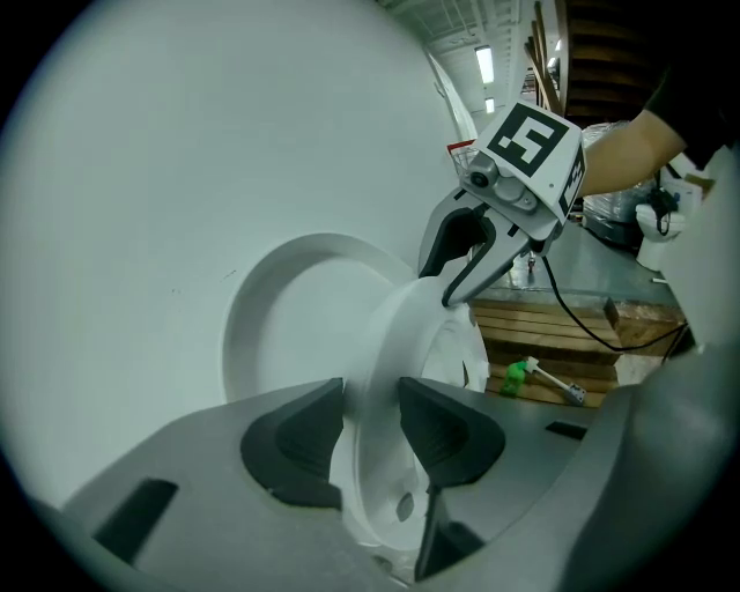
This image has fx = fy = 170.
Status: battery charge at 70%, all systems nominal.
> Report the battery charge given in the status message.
The battery charge is at 70%.
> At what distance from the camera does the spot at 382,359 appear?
10.0 centimetres.
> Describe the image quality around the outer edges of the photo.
Dark vignetting with fisheye distortion
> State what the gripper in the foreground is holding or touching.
A white, ring-shaped part
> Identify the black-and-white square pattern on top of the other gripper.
It is a printed fiducial marker used for visual tracking.
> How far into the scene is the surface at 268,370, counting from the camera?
15.7 centimetres.
